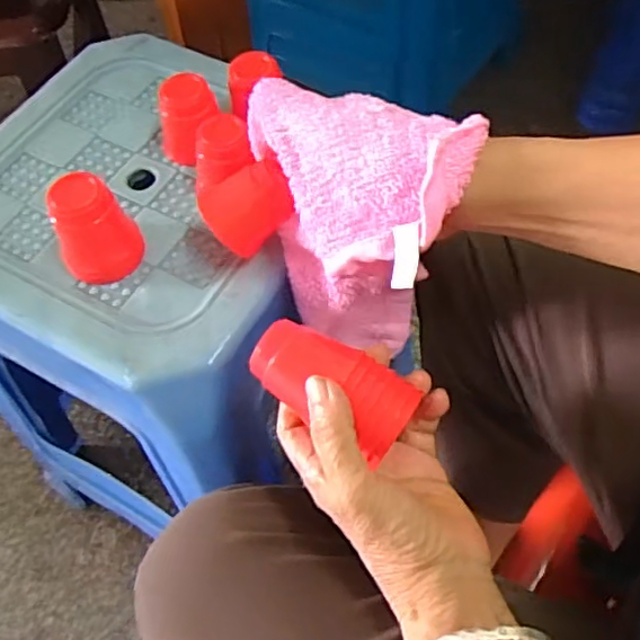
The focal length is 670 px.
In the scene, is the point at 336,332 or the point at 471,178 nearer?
the point at 471,178

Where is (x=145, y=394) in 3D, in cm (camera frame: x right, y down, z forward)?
(-10.6, 4.6, 41.1)

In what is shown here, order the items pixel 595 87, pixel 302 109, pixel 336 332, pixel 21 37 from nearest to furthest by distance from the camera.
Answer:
pixel 302 109 → pixel 336 332 → pixel 21 37 → pixel 595 87

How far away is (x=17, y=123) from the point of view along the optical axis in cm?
53.1

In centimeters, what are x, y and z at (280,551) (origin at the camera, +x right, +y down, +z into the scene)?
(-2.1, 12.4, 35.9)

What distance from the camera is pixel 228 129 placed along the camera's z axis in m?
0.445

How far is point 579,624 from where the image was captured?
34.1 centimetres

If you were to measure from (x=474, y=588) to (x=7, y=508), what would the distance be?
2.507ft

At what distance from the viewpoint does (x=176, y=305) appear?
43.6 centimetres

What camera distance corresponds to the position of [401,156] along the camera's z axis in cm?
33.6

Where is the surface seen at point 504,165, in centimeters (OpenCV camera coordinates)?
(8.8, -7.4, 32.1)

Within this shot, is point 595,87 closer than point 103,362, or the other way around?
point 103,362

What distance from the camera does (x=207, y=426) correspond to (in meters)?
0.446

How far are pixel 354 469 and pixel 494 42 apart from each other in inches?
42.88

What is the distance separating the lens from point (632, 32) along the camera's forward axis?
1.050 m

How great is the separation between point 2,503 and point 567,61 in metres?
1.199

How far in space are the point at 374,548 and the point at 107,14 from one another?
4.523 ft

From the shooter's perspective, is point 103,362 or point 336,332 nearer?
point 103,362

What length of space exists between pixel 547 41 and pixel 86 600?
46.83 inches

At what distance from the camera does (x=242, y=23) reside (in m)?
0.648

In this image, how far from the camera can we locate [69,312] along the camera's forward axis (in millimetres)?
436

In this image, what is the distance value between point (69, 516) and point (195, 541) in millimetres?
590

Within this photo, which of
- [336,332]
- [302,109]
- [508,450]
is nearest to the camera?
[302,109]
